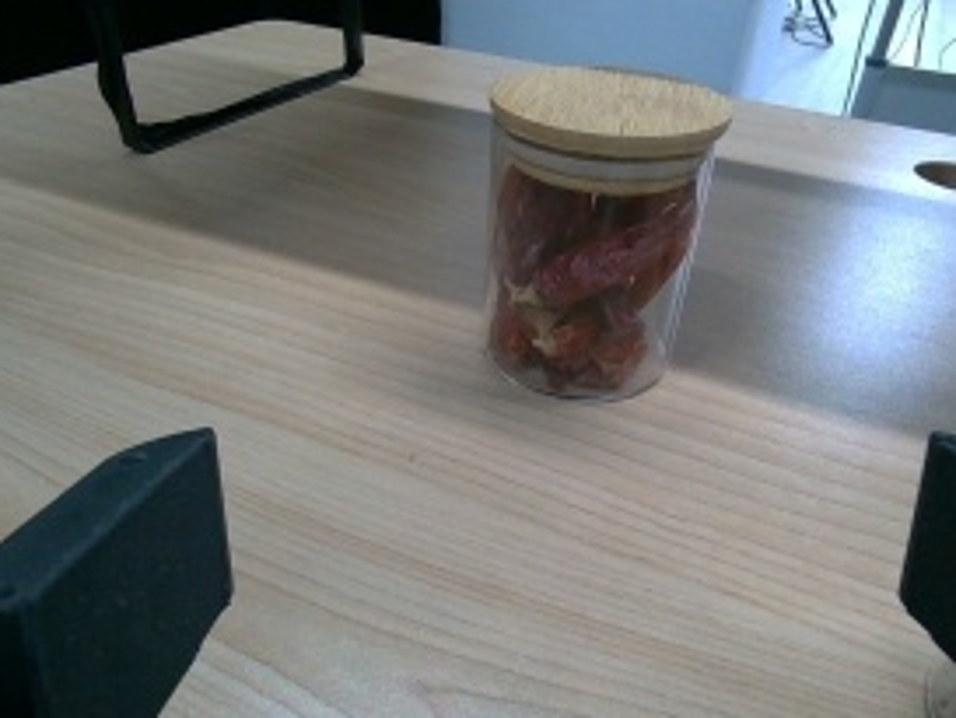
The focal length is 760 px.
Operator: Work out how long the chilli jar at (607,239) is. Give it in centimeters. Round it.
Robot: approx. 10 centimeters
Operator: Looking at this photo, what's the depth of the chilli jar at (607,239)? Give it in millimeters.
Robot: approx. 215 millimeters
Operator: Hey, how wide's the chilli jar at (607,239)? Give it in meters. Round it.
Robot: approx. 0.06 meters
